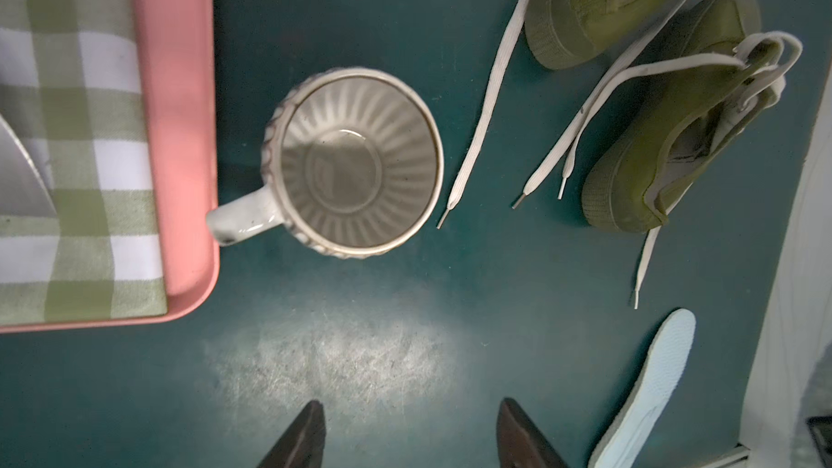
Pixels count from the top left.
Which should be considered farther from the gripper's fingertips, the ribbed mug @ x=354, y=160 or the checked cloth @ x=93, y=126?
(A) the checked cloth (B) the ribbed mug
A

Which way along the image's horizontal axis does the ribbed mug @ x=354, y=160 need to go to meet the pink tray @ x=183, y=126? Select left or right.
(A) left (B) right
A

